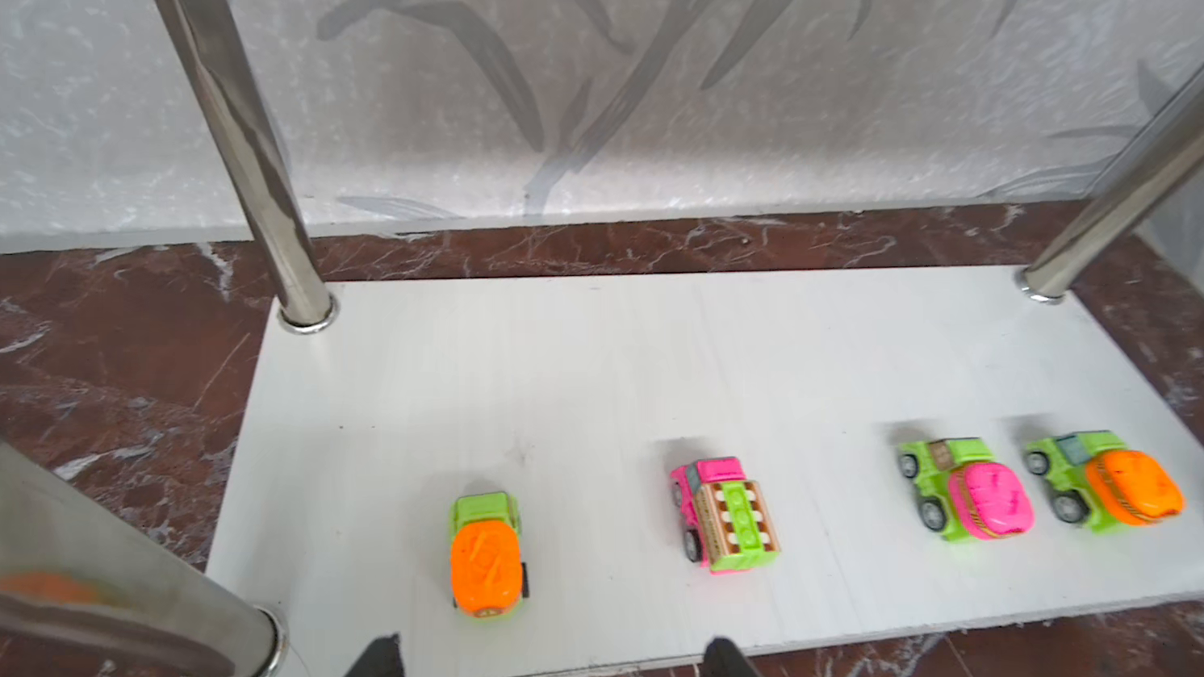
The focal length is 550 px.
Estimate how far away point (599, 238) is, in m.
0.45
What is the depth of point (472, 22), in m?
0.37
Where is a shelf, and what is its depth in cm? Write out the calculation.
Pixel: (627, 350)
Endpoints: (221, 509), (1157, 395)
Apparent size = sqrt((1157 - 221)^2 + (509 - 395)^2) = 943 px
True size: about 50.0 cm
Distance from the camera = focal length * true size / apparent size = 550 * 50.0 / 943 = 29.2 cm
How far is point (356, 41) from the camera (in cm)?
36.4
